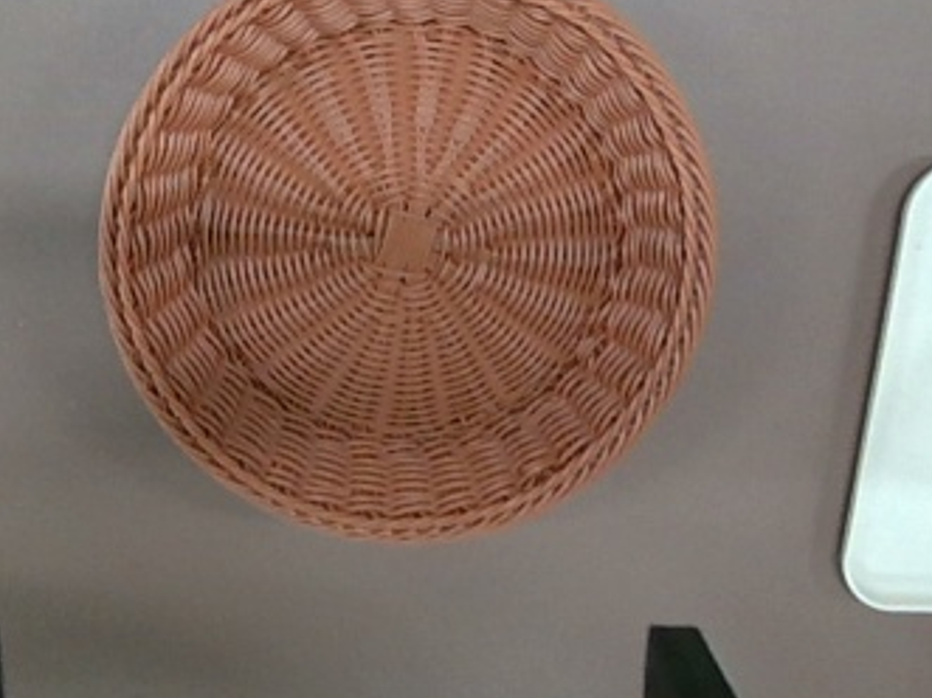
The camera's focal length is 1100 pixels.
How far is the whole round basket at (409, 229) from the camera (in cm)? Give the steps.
Actual size ≈ 29.0 cm
Edges: (99, 239), (713, 239)
Size in pixels = 713 - 99 = 614 px
Distance = focal length * actual size / size in pixels = 1100 * 29.0 / 614 = 52.0 cm
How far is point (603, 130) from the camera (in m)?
0.55
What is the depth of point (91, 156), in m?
0.55
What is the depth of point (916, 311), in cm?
59.9
